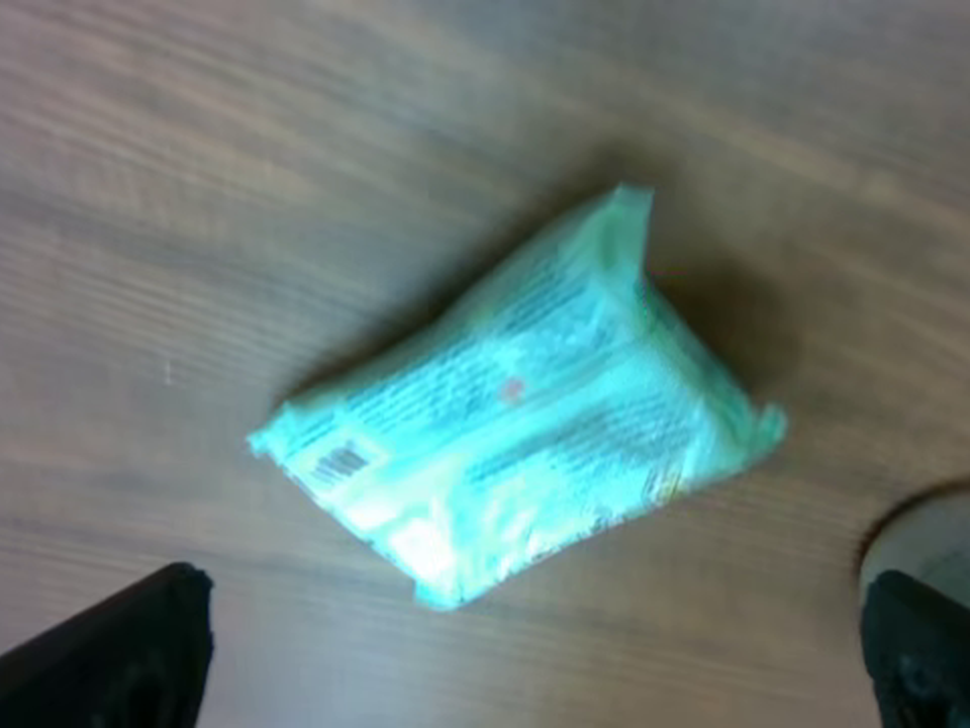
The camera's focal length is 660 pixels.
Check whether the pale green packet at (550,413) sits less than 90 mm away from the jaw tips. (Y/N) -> Y
